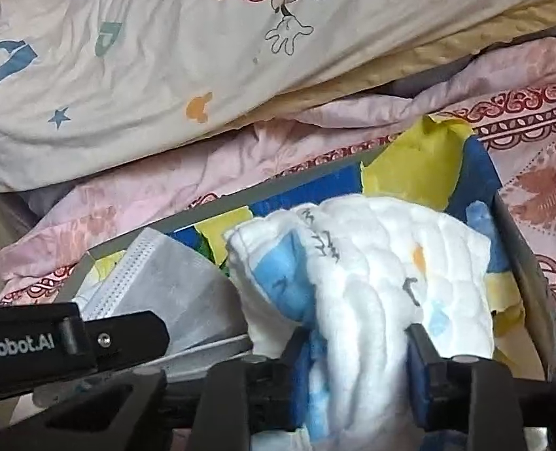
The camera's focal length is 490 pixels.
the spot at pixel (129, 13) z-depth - 51.1 cm.
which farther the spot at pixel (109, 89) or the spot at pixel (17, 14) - The spot at pixel (17, 14).
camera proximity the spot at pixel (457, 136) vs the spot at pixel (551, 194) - The spot at pixel (551, 194).
